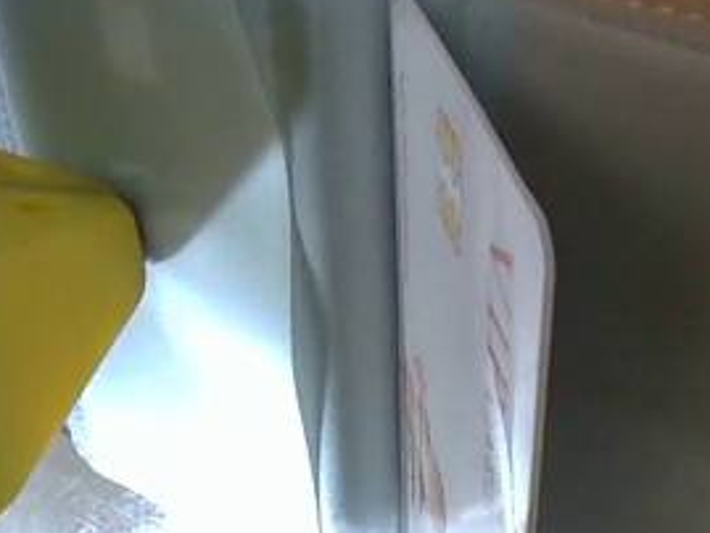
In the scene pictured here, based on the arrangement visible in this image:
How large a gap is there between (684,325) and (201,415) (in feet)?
0.259

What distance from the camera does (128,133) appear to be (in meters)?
0.140

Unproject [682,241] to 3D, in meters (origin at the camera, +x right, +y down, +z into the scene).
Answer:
(0.034, -0.003, 0.105)

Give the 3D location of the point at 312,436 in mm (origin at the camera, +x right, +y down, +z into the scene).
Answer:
(-5, 23, 145)

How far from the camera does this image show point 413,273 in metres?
0.119

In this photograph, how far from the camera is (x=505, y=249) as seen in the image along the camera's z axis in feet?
0.280

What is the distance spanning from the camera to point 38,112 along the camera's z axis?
5.93 inches

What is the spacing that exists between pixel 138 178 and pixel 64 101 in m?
0.015

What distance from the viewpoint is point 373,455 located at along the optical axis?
0.141m

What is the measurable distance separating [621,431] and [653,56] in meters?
0.046

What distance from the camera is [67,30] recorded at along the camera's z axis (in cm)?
13.9

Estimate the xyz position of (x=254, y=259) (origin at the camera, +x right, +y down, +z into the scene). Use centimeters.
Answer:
(-1.2, -0.1, 13.6)

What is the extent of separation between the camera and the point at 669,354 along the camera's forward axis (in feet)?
0.368

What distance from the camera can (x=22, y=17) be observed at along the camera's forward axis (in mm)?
144

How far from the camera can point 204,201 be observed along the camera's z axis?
13.6 cm

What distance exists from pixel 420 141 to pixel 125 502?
5.26 inches

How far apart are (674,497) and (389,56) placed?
62 millimetres
